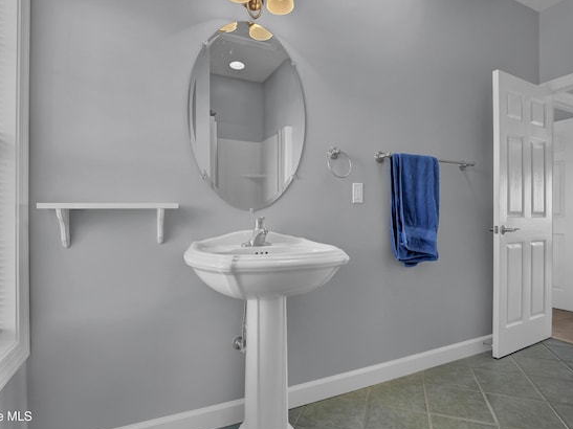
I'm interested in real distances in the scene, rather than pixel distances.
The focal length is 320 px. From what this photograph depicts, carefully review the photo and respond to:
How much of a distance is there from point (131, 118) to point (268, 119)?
65 centimetres

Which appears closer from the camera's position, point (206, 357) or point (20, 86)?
point (20, 86)

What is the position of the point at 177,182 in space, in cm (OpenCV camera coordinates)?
(-49, -14, 144)

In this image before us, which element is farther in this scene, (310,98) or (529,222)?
(529,222)

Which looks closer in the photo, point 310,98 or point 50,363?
point 50,363

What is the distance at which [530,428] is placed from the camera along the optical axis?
155 cm

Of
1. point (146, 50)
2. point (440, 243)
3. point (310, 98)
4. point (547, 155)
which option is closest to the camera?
point (146, 50)

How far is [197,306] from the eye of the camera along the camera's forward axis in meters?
1.49

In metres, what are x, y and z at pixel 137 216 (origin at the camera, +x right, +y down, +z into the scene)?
(-0.65, 0.01, 1.38)

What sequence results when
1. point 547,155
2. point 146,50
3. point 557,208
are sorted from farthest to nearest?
1. point 557,208
2. point 547,155
3. point 146,50

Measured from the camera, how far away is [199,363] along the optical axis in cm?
149

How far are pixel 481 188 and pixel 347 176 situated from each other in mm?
1185

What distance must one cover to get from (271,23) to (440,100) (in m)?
1.25

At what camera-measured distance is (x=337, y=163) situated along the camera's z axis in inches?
72.0

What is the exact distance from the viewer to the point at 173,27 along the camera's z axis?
4.68 ft

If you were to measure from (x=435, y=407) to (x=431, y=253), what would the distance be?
0.81 m

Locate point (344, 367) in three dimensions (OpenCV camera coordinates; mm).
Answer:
(321, 863, 1841)

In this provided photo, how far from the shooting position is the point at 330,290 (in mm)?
1802

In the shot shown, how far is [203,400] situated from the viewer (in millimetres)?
1490

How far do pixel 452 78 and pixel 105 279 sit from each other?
7.90 ft

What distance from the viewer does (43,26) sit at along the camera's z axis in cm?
122

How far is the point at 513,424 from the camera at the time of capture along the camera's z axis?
158 cm

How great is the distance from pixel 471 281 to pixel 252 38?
7.02 ft
